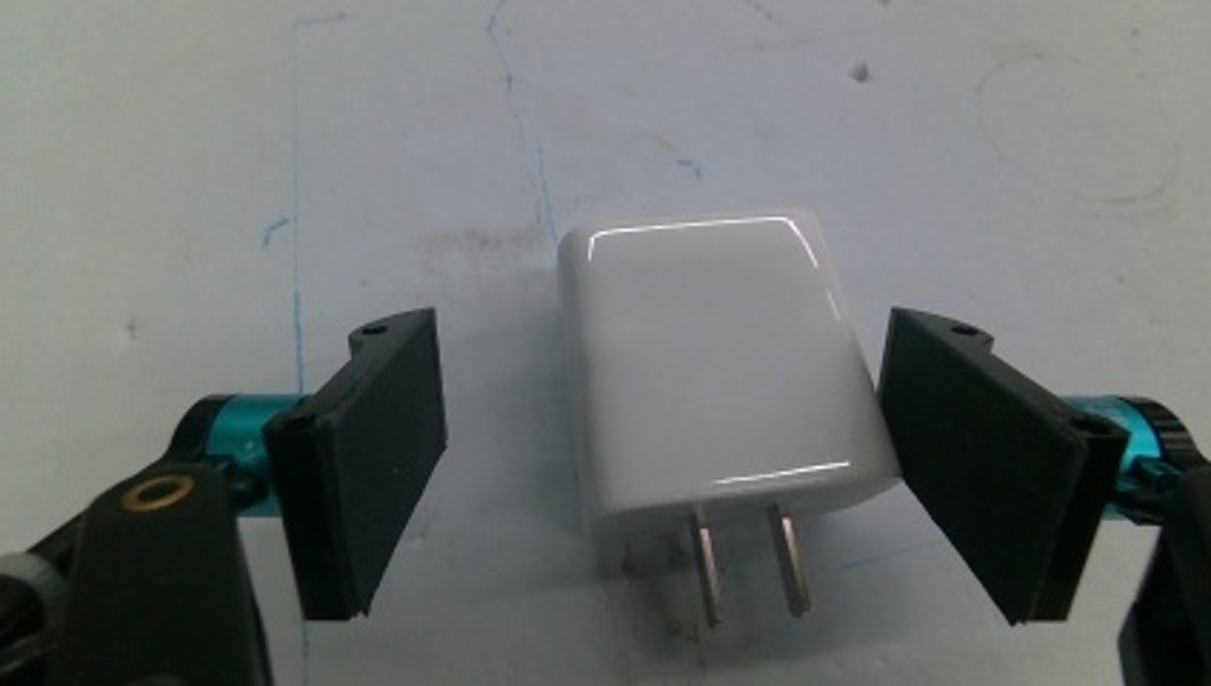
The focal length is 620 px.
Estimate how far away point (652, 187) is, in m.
0.14
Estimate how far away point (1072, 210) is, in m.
0.14
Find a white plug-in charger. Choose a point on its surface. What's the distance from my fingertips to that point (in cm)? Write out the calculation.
Where the fingertips would meet: at (658, 384), depth ~ 11.4 cm
White plug-in charger: at (729, 418), depth ~ 9.5 cm
Ahead = object depth - fingertip depth = 9.5 - 11.4 = -1.9 cm
Right of the fingertips ~ 0.9 cm
Down from the fingertips ~ 0.4 cm
Distance = sqrt(ahead**2 + right**2 + down**2) = sqrt((-1.9)**2 + 0.9**2 + 0.4**2) = 2.1 cm
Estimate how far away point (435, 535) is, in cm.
10.7
